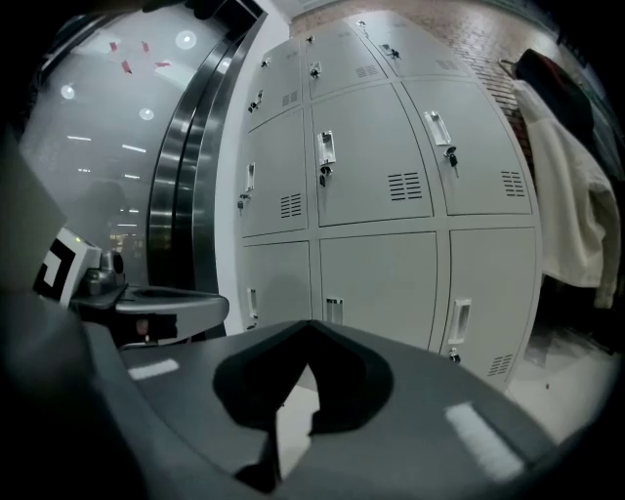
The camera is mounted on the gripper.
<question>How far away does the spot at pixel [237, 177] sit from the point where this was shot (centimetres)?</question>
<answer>50.1 centimetres</answer>
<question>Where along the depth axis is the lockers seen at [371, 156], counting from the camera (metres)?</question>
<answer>0.302 metres</answer>
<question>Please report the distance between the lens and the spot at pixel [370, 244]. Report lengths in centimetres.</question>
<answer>31.0 centimetres</answer>
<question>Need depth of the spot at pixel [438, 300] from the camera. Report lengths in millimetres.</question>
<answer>244 millimetres</answer>
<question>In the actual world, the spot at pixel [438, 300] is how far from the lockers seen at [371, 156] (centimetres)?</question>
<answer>35.3 centimetres</answer>
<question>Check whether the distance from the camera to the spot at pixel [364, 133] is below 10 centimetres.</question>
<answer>no</answer>
